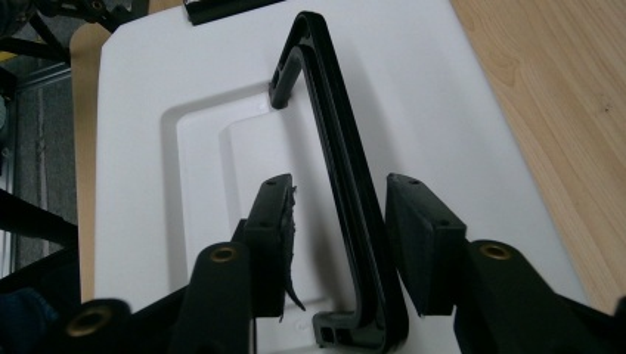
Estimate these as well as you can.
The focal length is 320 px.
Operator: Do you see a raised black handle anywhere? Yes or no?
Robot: Yes.
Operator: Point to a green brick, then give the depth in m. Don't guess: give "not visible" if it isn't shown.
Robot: not visible
